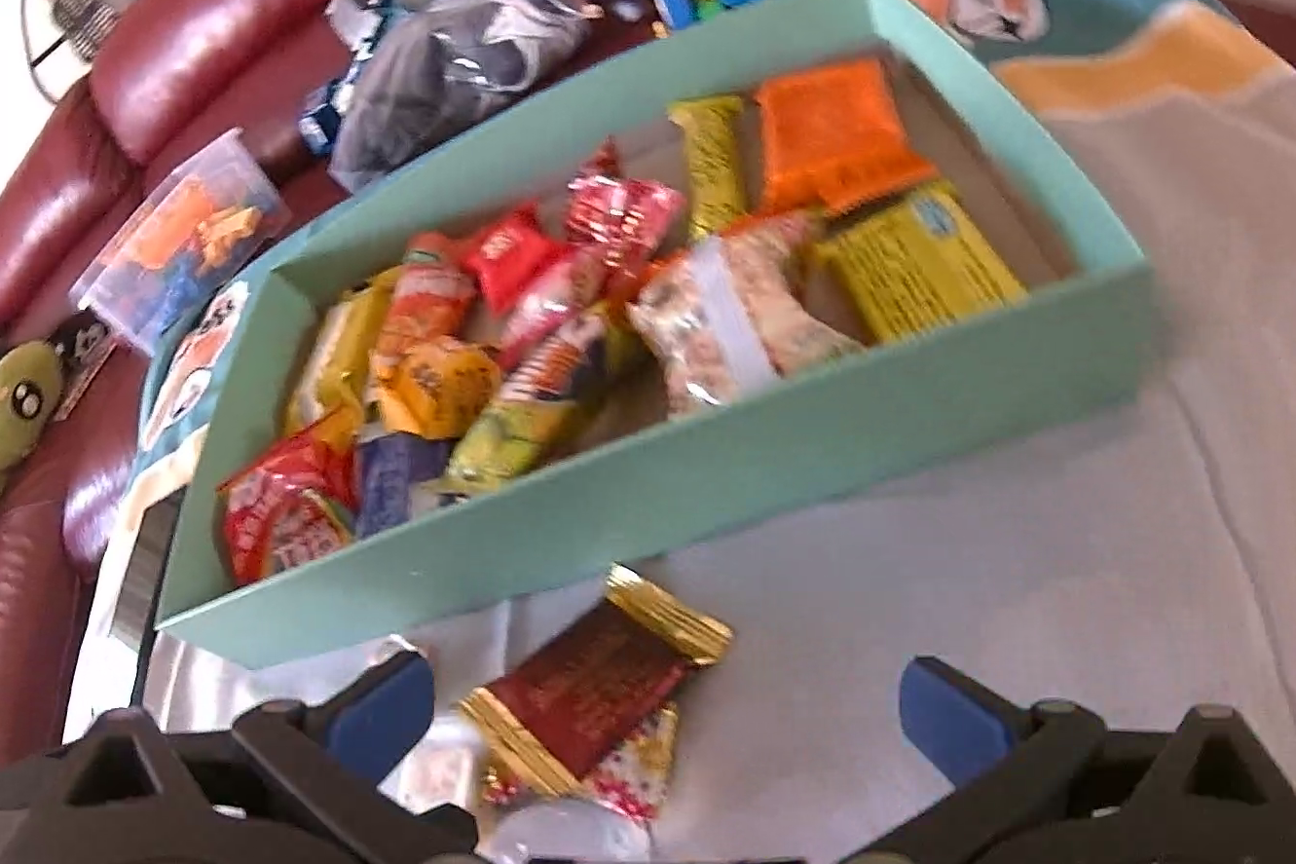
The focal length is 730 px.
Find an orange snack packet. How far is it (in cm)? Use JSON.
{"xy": [833, 139], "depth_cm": 26.0}
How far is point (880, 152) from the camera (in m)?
0.244
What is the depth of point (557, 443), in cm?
22.5
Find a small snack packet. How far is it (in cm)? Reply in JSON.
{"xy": [552, 716], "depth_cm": 19.8}
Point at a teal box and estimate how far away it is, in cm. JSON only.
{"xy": [871, 417], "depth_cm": 18.2}
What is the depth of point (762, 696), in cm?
19.6
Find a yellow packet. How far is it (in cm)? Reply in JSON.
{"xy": [915, 267], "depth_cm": 21.5}
